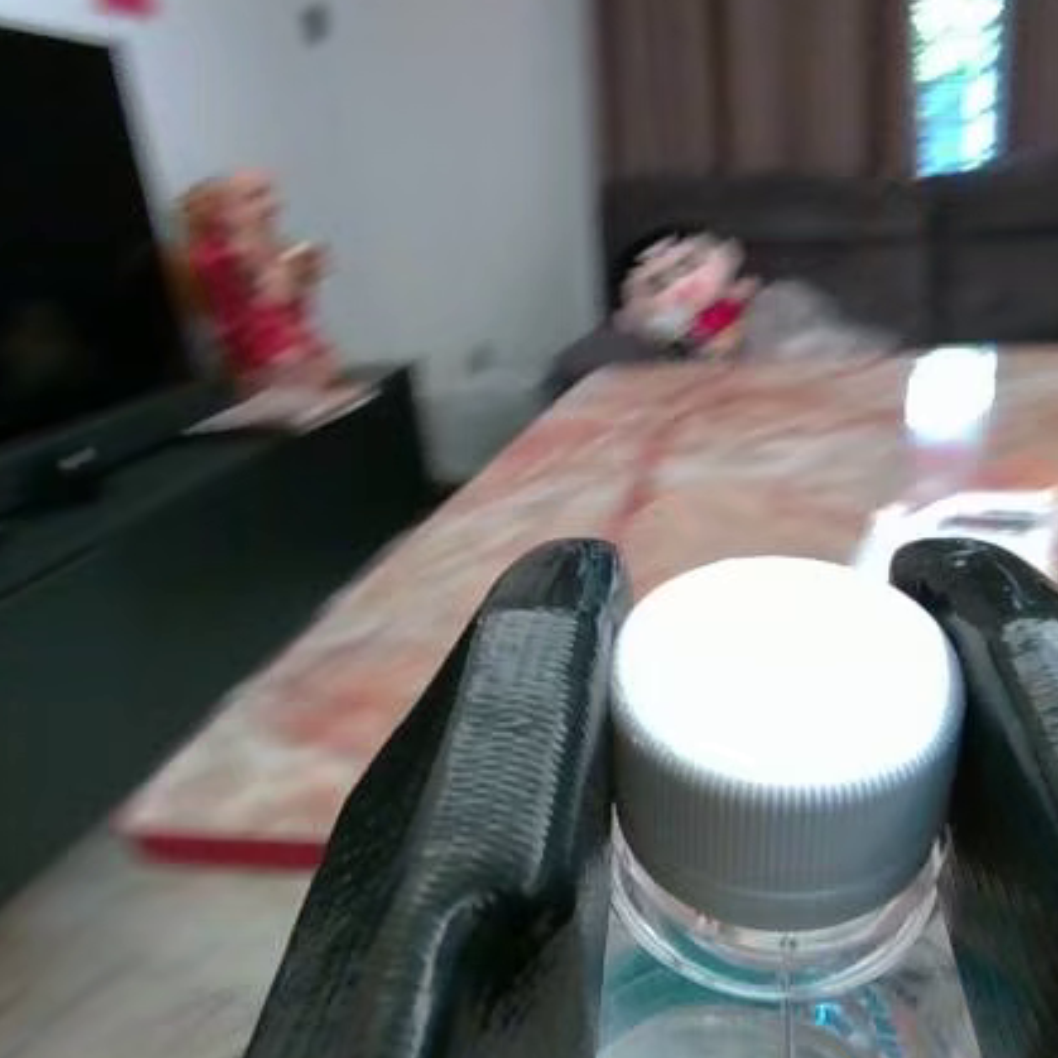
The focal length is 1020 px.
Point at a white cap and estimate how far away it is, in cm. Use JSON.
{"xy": [789, 703], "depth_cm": 7.5}
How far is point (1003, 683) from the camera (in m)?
0.07
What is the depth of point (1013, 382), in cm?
98.1
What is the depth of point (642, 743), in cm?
7.4
